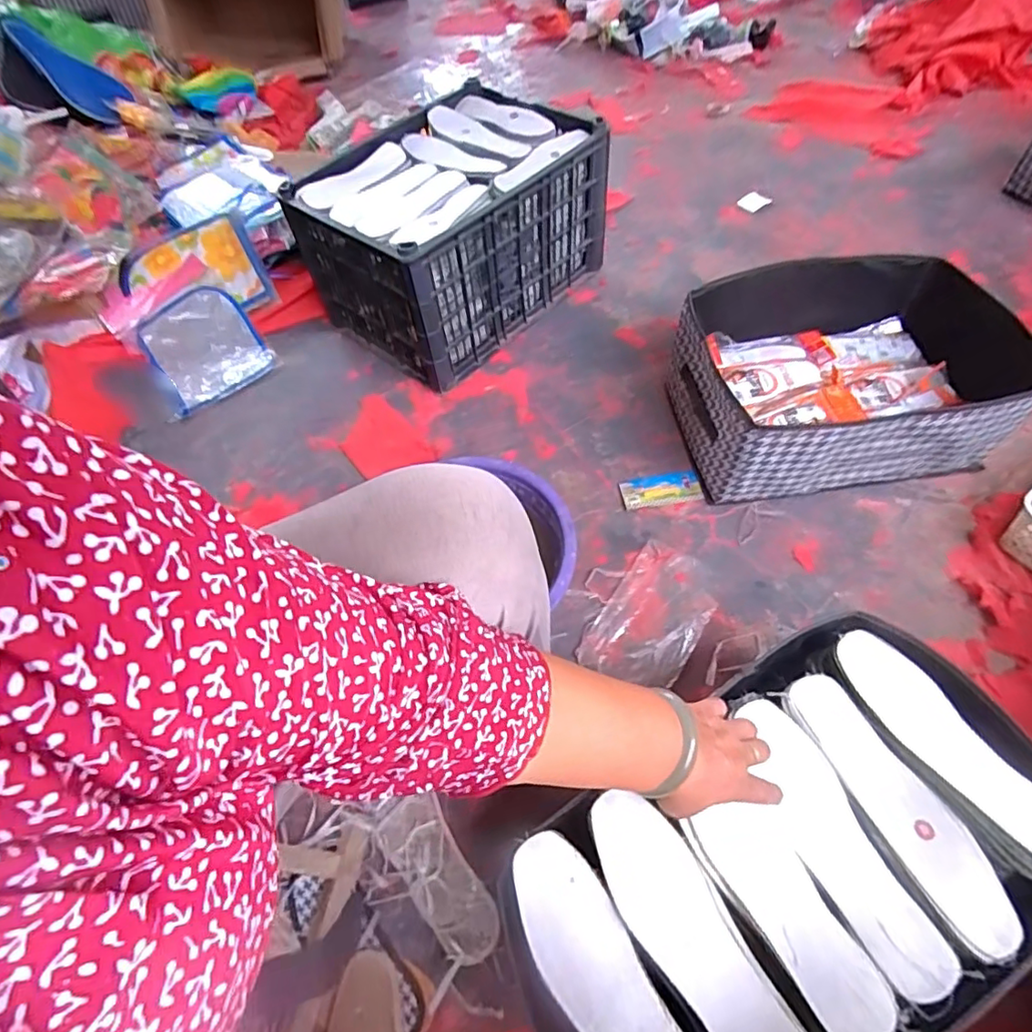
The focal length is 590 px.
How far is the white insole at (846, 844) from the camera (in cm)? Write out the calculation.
Edges: (746, 706), (940, 1001)
Actual size ~ 30.6 cm
Size in pixels = sqrt((940 - 746)**2 + (1001 - 706)**2) = 353 px
Distance from the camera = focal length * actual size / size in pixels = 590 * 30.6 / 353 = 51.1 cm
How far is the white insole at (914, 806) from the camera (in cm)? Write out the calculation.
Edges: (808, 675), (1014, 958)
Actual size ~ 30.6 cm
Size in pixels = sqrt((1014 - 808)**2 + (958 - 675)**2) = 350 px
Distance from the camera = focal length * actual size / size in pixels = 590 * 30.6 / 350 = 51.6 cm
